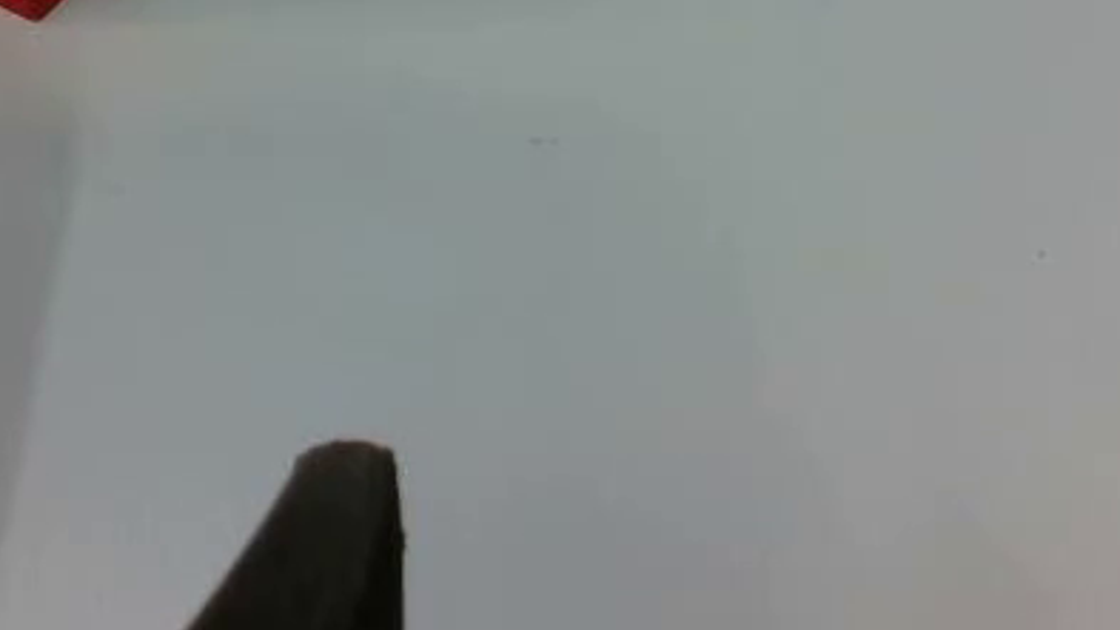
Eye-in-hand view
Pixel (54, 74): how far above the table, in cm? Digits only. 0.0
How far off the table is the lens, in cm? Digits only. 38.5
